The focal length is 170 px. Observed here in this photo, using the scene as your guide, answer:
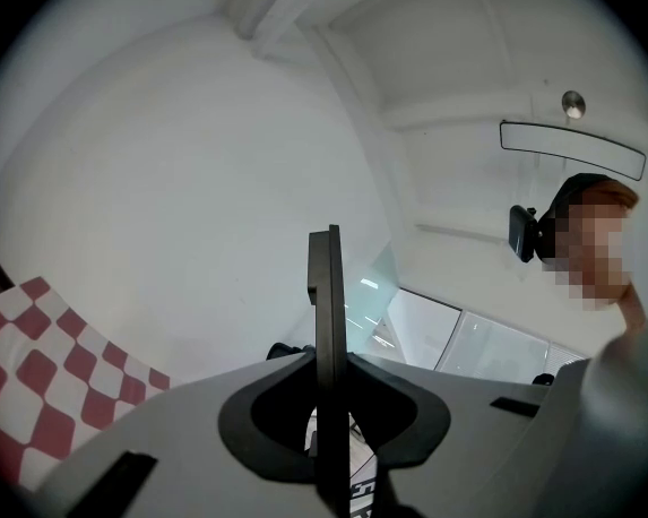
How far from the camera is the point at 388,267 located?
197.9cm

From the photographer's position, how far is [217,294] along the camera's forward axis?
2.966ft

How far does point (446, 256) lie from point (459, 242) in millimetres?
371

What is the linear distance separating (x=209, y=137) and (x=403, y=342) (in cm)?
421.7

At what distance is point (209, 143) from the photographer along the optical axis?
70.4 cm

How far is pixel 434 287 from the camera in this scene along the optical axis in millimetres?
1990

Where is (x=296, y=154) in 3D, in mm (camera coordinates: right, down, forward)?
(-179, -684, 1023)

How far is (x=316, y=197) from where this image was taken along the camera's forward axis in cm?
119.4

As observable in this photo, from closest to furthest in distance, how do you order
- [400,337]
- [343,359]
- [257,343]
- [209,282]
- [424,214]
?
[343,359] → [209,282] → [257,343] → [424,214] → [400,337]

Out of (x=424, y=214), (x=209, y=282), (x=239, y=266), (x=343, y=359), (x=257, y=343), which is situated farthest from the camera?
(x=424, y=214)

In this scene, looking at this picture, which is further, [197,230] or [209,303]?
[209,303]

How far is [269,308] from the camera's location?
45.25 inches

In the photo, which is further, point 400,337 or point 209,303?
point 400,337

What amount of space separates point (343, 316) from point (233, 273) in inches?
39.80

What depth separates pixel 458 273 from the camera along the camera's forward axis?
76.51 inches

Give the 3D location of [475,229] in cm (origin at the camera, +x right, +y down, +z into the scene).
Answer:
(217.0, -46.7, 195.1)

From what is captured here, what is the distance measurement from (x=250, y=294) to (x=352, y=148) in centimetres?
138.0

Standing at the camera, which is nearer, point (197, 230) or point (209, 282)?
point (197, 230)

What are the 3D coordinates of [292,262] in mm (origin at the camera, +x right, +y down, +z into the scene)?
(-224, 27, 1194)

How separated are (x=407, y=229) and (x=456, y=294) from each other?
48.04 inches

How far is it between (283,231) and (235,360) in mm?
973

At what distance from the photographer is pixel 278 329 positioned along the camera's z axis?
1.226m

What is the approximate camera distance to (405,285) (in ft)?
7.276
